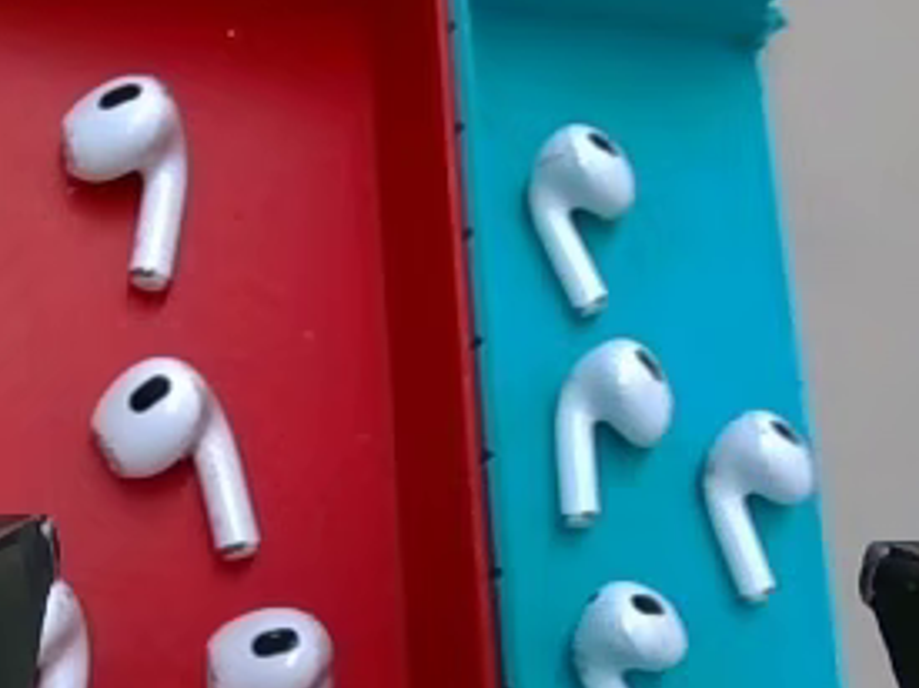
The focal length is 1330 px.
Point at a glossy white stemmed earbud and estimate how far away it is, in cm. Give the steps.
Pixel: (162, 419)
Opposite edges: (116, 381), (253, 518)
Apparent size = sqrt((253 - 116)^2 + (518 - 381)^2) = 194 px
Real size: about 2.7 cm
Depth = focal length * real size / apparent size = 1330 * 2.7 / 194 = 18.5 cm
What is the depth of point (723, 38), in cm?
24.2
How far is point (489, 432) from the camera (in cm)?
17.9
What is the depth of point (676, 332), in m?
0.225
